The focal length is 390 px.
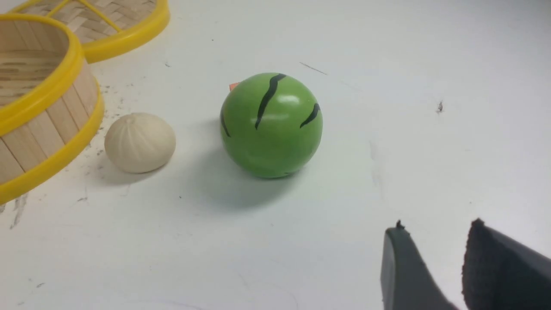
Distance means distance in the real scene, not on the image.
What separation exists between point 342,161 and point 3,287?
0.791 feet

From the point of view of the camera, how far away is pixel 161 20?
47.8 centimetres

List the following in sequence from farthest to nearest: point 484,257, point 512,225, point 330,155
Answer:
point 330,155 → point 512,225 → point 484,257

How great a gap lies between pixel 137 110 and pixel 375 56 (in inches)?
9.60

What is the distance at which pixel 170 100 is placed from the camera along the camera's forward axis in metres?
0.376

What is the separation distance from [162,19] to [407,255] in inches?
18.44

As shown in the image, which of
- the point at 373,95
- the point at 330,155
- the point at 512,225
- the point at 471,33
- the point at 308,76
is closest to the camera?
the point at 512,225

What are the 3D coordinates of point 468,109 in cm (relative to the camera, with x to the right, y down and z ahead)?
(15.8, -4.5, 33.6)

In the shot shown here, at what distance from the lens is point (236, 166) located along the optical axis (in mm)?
303

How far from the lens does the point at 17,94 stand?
34.8 cm

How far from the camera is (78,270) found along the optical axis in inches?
9.77

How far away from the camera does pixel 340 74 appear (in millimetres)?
388

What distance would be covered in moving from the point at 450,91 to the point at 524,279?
30.3 centimetres

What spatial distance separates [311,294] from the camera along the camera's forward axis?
0.734ft

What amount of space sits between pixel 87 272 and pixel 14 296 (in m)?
0.044

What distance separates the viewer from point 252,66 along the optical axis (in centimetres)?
41.2

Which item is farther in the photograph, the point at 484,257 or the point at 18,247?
the point at 18,247

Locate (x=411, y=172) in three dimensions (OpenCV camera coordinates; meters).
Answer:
(0.093, 0.008, 0.287)

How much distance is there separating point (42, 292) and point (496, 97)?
37.6 centimetres

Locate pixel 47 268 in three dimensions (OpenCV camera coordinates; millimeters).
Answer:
(-151, 68, 251)

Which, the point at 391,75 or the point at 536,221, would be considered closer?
the point at 536,221

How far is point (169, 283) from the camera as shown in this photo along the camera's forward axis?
235 millimetres

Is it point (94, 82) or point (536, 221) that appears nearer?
point (536, 221)
